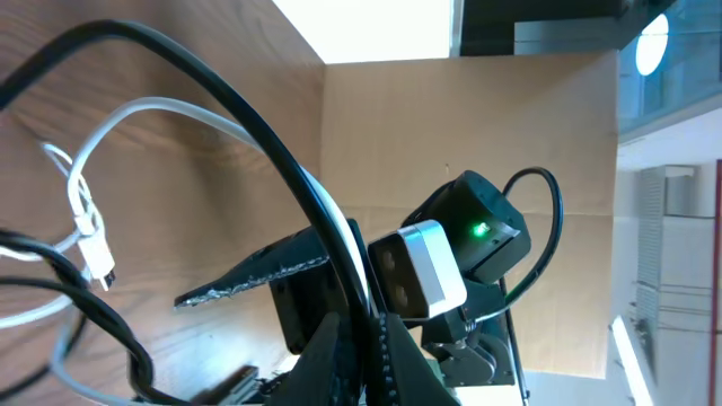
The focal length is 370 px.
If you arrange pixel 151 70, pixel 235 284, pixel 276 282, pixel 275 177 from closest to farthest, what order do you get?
1. pixel 235 284
2. pixel 276 282
3. pixel 151 70
4. pixel 275 177

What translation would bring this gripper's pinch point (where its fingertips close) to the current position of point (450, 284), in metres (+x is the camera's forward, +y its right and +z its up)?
(0.070, 0.040, -0.003)

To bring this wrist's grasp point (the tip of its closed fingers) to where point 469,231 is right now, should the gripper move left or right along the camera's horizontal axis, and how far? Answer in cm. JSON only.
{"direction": "right", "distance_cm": 7.3}

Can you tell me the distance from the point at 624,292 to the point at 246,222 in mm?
3292

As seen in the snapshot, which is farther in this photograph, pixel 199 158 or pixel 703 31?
pixel 703 31

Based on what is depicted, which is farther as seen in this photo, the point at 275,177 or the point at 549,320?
the point at 549,320

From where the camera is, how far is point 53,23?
337 millimetres

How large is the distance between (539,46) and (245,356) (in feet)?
3.32

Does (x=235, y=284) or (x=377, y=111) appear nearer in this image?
(x=235, y=284)

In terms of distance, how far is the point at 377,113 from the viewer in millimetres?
1037

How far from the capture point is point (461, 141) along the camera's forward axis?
98.3 cm

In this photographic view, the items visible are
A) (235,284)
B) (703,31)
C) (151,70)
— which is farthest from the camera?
(703,31)

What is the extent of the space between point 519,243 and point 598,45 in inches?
36.03

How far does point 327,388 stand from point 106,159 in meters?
0.44

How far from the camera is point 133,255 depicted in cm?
43.8

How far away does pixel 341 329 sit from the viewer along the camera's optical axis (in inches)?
3.31

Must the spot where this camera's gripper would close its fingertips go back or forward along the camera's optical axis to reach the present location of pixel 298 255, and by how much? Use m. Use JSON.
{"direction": "forward", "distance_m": 0.100}

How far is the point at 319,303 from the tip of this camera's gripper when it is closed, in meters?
0.13

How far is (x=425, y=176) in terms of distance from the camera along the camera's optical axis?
1.01 meters

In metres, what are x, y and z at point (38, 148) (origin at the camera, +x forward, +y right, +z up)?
(0.330, -0.296, 0.050)

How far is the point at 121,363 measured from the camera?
1.403 ft

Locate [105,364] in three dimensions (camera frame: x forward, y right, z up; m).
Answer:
(0.408, -0.290, -0.181)

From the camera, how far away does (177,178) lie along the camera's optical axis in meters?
0.51

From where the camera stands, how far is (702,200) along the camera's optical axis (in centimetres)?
264.7

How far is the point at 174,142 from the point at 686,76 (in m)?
3.33

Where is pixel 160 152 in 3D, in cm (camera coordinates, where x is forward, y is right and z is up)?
(47.5, -26.4, 6.6)

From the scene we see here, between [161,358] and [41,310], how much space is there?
0.19 meters
